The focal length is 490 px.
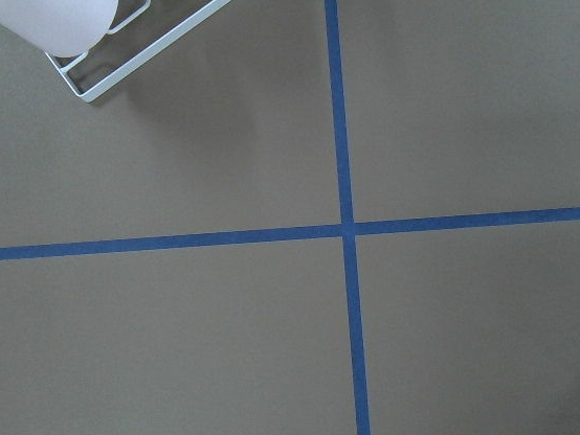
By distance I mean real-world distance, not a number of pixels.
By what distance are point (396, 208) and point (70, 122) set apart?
0.274m

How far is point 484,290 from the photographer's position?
0.374 metres

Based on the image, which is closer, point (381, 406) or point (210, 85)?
point (381, 406)

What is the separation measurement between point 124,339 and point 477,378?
278mm

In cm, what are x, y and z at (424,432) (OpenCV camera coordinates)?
(10.3, 16.5, 36.8)

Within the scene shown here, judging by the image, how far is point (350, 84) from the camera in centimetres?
39.4

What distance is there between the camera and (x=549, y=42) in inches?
15.25

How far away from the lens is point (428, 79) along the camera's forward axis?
1.281ft

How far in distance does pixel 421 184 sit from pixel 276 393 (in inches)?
7.85

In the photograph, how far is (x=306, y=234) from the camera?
0.386 meters

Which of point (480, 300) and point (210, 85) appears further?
point (210, 85)

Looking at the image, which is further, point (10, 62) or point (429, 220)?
point (10, 62)

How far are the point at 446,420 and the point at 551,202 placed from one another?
0.188 metres

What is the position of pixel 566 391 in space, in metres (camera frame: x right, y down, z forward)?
(0.211, 0.133, 0.365)

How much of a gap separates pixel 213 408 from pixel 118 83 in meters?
0.274

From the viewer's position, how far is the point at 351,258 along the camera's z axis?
0.382 m

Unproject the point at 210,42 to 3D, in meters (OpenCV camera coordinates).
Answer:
(-0.065, -0.144, 0.404)

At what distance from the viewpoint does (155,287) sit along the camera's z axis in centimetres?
38.9

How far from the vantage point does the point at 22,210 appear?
1.316 feet

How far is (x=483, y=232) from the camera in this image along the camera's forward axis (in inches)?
14.88

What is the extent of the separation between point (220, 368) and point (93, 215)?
160 mm
